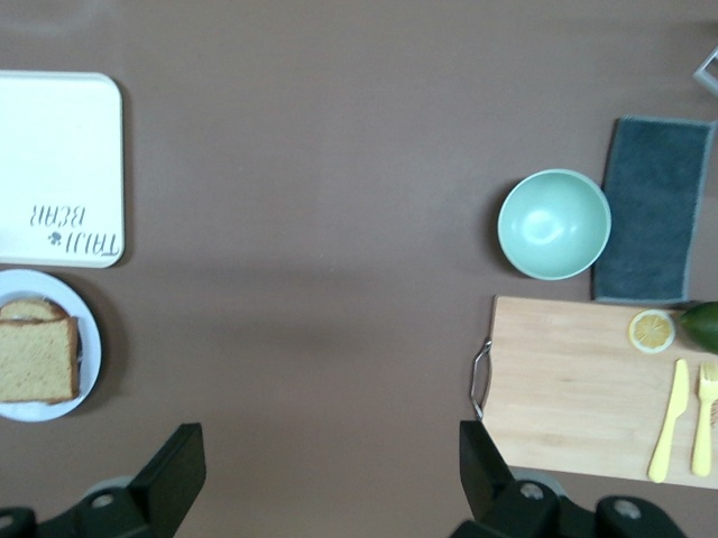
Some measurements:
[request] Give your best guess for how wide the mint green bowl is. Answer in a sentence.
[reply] From the image, the width of the mint green bowl is estimated at 132 millimetres.
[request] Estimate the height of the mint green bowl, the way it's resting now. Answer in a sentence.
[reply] As it sits, the mint green bowl is 43 millimetres tall.
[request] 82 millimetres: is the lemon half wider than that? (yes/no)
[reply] no
